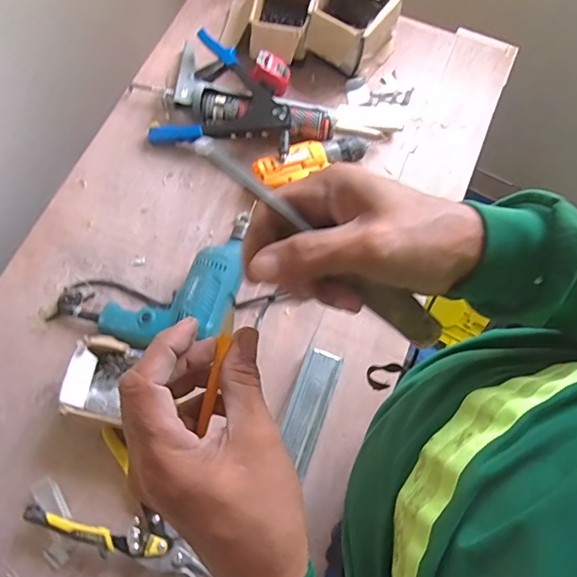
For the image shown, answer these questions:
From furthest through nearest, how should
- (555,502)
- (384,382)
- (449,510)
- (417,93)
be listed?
(417,93) → (384,382) → (449,510) → (555,502)

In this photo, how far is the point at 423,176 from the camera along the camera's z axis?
789mm

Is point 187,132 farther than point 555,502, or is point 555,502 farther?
point 187,132

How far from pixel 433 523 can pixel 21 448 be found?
577 mm

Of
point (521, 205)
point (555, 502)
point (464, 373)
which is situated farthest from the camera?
point (464, 373)

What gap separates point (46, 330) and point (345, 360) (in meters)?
0.429

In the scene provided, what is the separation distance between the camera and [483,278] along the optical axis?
29.8cm

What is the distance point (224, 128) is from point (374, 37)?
0.299 meters

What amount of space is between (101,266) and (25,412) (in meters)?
0.228

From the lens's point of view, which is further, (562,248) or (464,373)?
(464,373)

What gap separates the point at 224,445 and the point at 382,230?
0.465ft

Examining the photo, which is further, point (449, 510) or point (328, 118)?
point (328, 118)

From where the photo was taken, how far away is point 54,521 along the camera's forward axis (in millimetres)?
572

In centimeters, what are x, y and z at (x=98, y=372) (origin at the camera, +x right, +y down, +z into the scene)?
(-25.7, 11.4, 65.1)

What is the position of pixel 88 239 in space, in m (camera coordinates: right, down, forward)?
(-0.306, -0.075, 0.738)

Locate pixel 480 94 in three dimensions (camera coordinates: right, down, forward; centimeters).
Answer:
(33.2, -33.7, 83.5)

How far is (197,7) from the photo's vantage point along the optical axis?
903 mm

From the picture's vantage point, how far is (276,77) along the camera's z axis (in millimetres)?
781

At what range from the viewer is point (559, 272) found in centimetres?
28.1

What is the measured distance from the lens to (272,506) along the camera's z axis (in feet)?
0.823

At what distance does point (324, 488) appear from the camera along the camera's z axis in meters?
0.612

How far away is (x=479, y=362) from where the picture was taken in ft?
1.205

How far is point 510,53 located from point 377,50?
0.268 m
